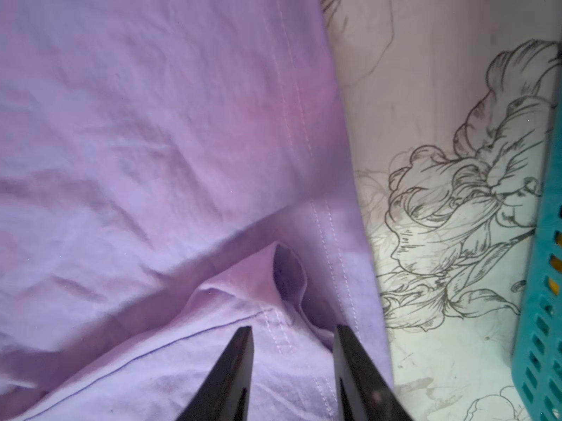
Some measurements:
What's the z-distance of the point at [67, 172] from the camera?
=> 4.5 inches
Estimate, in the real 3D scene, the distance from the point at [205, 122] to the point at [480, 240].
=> 5.7 inches
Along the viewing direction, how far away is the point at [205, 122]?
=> 4.1 inches
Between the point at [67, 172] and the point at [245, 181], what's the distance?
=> 3.2 inches
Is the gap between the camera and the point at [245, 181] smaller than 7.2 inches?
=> yes
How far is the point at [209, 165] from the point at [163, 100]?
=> 1.2 inches
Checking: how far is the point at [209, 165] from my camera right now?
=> 4.3 inches
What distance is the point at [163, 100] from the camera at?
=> 4.0 inches
